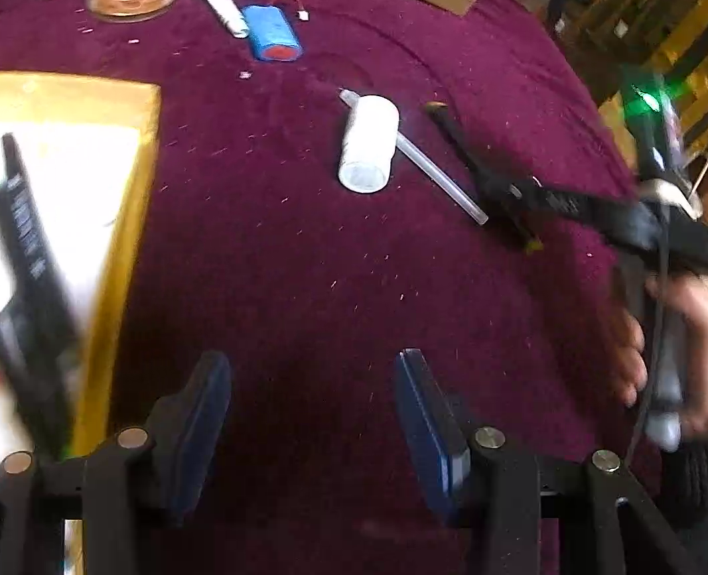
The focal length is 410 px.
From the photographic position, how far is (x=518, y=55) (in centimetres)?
48.6

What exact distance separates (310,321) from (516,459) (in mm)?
149

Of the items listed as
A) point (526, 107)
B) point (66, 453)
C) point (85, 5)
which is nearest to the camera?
point (66, 453)

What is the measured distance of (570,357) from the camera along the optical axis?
27.5 cm

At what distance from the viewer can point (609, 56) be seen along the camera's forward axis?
246.7cm

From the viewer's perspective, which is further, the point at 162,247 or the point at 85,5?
the point at 85,5

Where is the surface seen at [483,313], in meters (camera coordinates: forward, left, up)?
(0.257, -0.084, -0.018)

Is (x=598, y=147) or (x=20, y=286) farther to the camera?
(x=598, y=147)

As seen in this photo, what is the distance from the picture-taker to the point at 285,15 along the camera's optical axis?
0.318 m

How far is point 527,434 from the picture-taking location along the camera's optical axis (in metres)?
0.233

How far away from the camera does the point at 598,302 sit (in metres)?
0.316

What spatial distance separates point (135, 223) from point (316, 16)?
0.976 ft

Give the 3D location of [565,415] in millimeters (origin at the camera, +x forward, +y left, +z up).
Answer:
(251, -150, -91)

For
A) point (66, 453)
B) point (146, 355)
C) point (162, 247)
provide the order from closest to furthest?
point (66, 453) < point (146, 355) < point (162, 247)

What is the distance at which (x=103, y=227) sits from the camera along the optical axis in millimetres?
172

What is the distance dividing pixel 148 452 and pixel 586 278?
0.355 metres

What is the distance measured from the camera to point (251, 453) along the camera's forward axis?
6.73 inches

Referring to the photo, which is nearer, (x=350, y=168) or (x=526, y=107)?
(x=350, y=168)

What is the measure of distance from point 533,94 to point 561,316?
31.1 cm

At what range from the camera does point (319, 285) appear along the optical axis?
0.219 m

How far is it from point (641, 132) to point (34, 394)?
322 millimetres

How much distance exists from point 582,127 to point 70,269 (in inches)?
22.78

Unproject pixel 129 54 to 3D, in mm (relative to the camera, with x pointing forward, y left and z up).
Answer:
(232, 163, 171)
